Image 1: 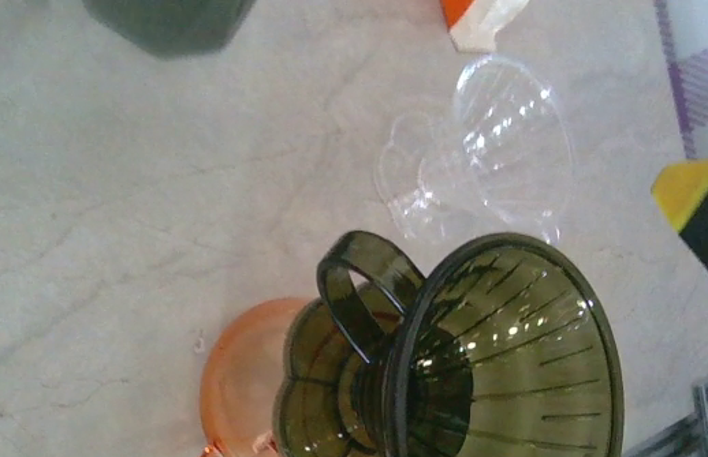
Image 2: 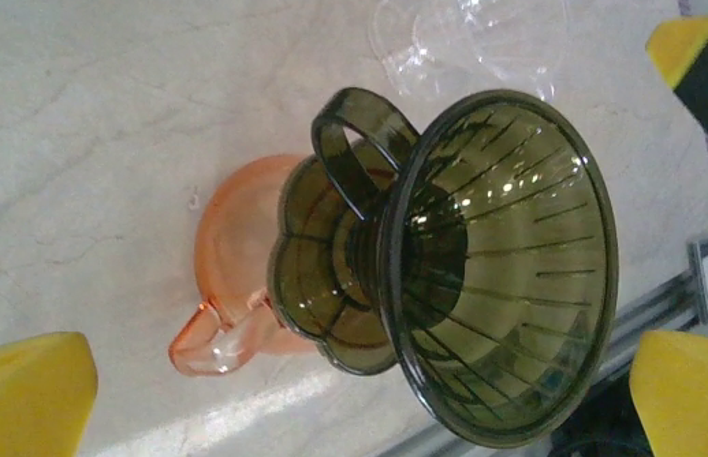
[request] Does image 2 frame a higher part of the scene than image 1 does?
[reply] no
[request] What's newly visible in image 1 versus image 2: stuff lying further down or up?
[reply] up
